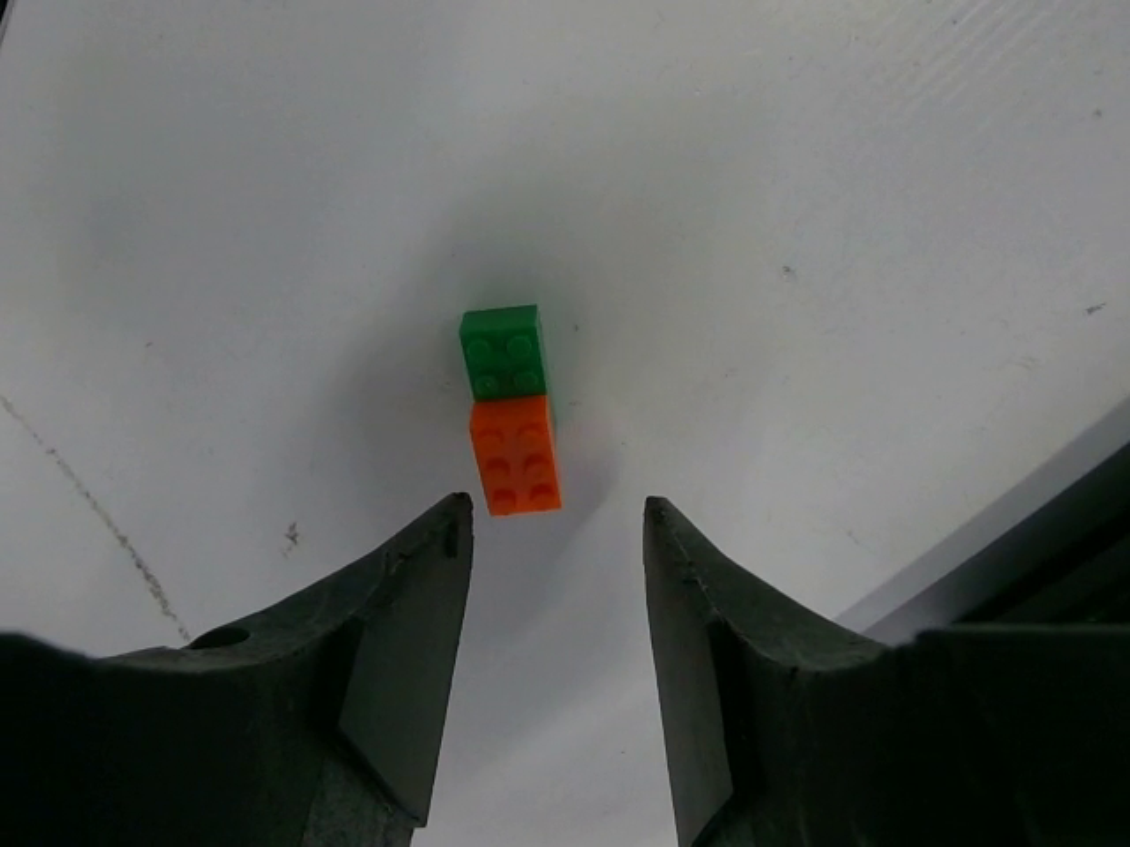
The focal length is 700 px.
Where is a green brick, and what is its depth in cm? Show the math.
Pixel: (500, 339)
Opposite edges: (497, 310), (507, 397)
Apparent span = √((507 − 497)² + (397 − 310)²) = 88 px
True span ≈ 1.8 cm
Distance = focal length × true span / apparent span = 700 × 1.8 / 88 = 14.3 cm
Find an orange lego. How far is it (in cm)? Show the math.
Pixel: (512, 431)
Opposite edges: (507, 399), (521, 513)
Apparent span = √((521 − 507)² + (513 − 399)²) = 115 px
True span ≈ 2.5 cm
Distance = focal length × true span / apparent span = 700 × 2.5 / 115 = 15.2 cm
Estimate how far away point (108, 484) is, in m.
0.169
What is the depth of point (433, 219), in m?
0.133
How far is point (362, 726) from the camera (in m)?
0.078
